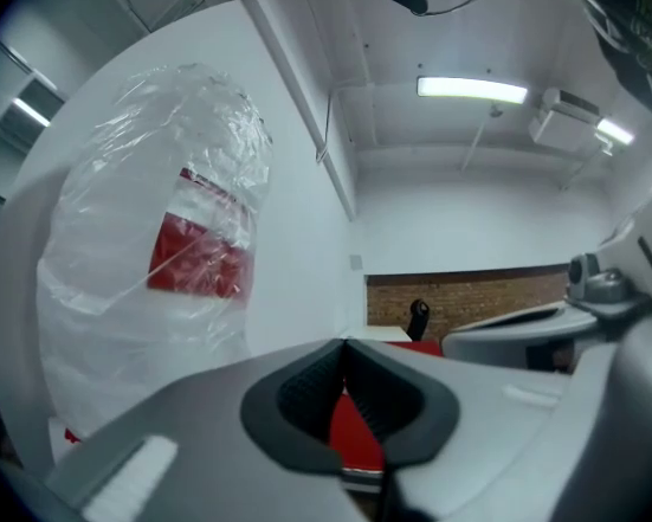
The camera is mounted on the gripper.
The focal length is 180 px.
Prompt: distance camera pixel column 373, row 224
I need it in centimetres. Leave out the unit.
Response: 223

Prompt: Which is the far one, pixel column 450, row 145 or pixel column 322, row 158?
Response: pixel column 450, row 145

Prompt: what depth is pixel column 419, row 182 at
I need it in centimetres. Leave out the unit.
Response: 217

